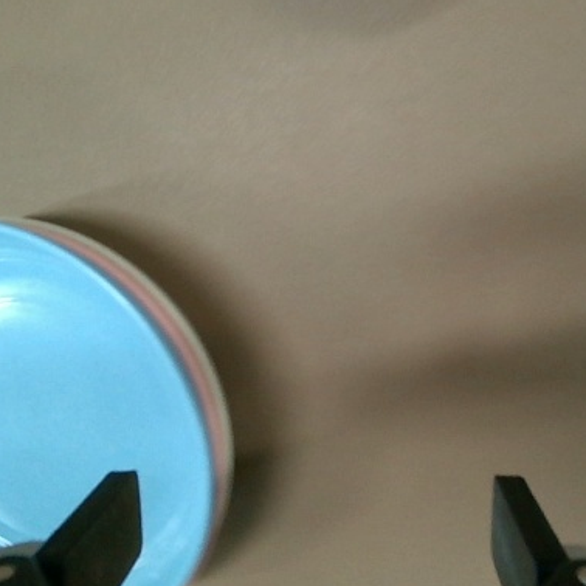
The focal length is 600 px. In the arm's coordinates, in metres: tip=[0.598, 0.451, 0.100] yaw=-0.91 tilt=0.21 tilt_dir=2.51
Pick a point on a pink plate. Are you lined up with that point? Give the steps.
Pink plate: at (217, 433)
Where the gripper would land: (382, 368)
Offset right in the picture ≈ -0.064 m
Offset up in the picture ≈ -0.022 m
Picture right, in the arm's axes = (cos(yaw), sin(yaw)) = (cos(-0.91), sin(-0.91)) = (0.614, -0.790)
Picture up, in the arm's axes = (-sin(yaw), cos(yaw)) = (0.790, 0.614)
Move = offset right * picture right + offset up * picture up = -0.064 * (0.614, -0.790) + (-0.022) * (0.790, 0.614) = (-0.057, 0.037) m
Goal = tip + move = (0.598, 0.451) + (-0.057, 0.037) = (0.541, 0.488) m
Distance to move = sqrt((-0.057)^2 + 0.037^2) = 0.068 m
Lined up (within 0.02 m)? 0.068 >= 0.02, so no
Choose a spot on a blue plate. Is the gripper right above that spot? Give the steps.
Blue plate: at (17, 411)
Where the gripper would land: (382, 368)
Offset right in the picture ≈ -0.172 m
Offset up in the picture ≈ -0.026 m
Picture right, in the arm's axes = (cos(yaw), sin(yaw)) = (cos(-0.91), sin(-0.91)) = (0.614, -0.790)
Picture up, in the arm's axes = (-sin(yaw), cos(yaw)) = (0.790, 0.614)
Move = offset right * picture right + offset up * picture up = -0.172 * (0.614, -0.790) + (-0.026) * (0.790, 0.614) = (-0.126, 0.120) m
Goal = tip + move = (0.598, 0.451) + (-0.126, 0.120) = (0.472, 0.571) m
Distance to move = sqrt((-0.126)^2 + 0.120^2) = 0.174 m
Lined up (within 0.02 m)? 0.174 >= 0.02, so no
